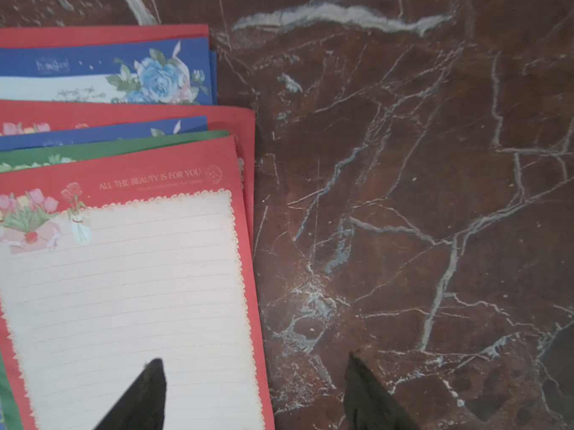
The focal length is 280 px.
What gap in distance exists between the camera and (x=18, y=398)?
0.173m

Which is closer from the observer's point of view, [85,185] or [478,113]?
[85,185]

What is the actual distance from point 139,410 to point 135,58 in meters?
0.163

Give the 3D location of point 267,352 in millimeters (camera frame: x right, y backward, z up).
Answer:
(-15, -203, -91)

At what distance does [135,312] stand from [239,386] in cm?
8.7

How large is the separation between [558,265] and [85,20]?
0.342 metres

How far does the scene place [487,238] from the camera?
0.702 ft

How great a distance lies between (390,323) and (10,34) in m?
0.291

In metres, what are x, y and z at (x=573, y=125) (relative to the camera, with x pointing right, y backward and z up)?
(0.184, -0.208, 0.054)

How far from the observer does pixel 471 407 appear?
23.8cm

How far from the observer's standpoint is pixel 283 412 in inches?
8.40

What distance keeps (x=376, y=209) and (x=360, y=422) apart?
130mm

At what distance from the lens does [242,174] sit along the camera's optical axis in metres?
0.170

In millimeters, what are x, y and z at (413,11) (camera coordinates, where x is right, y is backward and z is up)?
(74, -178, 113)

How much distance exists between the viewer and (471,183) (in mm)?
204

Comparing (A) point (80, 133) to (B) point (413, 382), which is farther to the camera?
(B) point (413, 382)

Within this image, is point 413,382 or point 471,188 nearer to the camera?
point 471,188

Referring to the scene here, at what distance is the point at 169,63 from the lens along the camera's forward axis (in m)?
0.157

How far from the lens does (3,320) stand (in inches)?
6.42

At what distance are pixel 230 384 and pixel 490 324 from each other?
192 millimetres

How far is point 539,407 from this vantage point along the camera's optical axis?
0.248 metres
